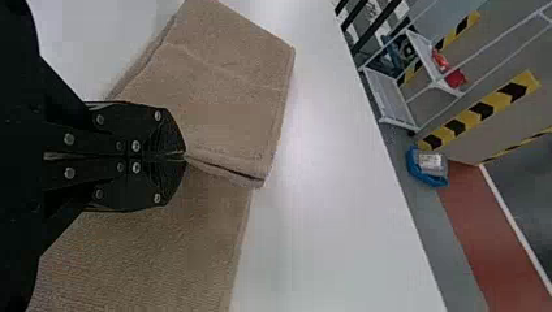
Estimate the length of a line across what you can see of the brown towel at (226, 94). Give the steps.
Physical size: about 18.3 cm
Edges: (152, 45), (279, 130)
Apparent size = sqrt((279 - 152)^2 + (130 - 45)^2) = 153 px
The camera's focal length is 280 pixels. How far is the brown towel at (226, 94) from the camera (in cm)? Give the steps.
Distance = focal length * physical size / apparent size = 280 * 18.3 / 153 = 33.5 cm
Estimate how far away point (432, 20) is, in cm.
232.6
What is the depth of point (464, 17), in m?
2.104
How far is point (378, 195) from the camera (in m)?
0.401
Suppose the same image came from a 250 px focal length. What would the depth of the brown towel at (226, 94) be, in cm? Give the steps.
Distance = focal length * physical size / apparent size = 250 * 18.3 / 153 = 29.9 cm
